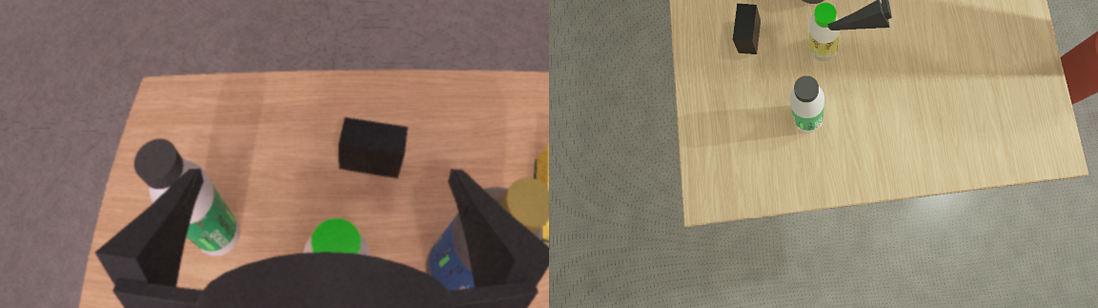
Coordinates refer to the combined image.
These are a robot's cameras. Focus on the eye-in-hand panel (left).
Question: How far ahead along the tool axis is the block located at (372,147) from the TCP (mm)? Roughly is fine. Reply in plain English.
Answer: About 143 millimeters.

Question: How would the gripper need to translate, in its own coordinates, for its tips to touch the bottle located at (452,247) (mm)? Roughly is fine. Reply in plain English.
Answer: Move the gripper 85 millimeters to the right, 90 millimeters down and 32 millimeters forward.

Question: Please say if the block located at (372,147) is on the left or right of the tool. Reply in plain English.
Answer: right

